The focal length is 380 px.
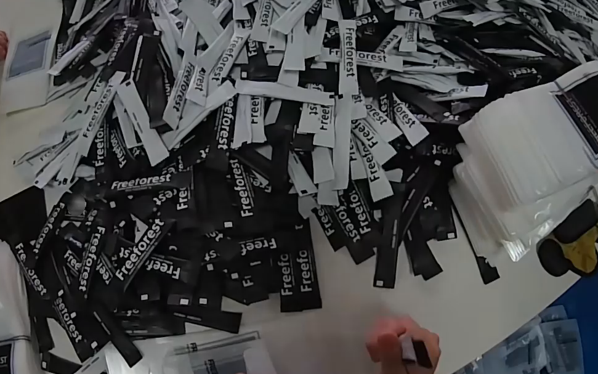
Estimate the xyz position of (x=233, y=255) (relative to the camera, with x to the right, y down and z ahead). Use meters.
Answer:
(-0.069, 0.073, 0.394)

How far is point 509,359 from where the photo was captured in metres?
0.706

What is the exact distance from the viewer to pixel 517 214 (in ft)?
1.046

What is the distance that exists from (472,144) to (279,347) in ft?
0.949

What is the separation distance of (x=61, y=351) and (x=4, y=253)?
0.153m

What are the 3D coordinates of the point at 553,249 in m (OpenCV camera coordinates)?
(0.344, 0.088, 0.421)

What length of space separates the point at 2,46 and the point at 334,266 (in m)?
0.738

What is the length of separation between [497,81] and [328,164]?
0.256 meters

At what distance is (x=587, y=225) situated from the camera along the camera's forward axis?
1.308 ft

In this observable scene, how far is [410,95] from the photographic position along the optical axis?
0.463m

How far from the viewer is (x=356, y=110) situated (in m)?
0.450

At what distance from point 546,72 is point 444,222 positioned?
0.274 m

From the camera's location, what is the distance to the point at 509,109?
0.974 feet

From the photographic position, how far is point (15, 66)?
0.519 meters

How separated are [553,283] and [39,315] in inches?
26.89

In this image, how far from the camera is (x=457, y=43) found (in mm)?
461

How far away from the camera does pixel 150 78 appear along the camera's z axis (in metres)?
0.440

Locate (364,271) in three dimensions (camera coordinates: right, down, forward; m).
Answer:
(0.076, 0.098, 0.425)
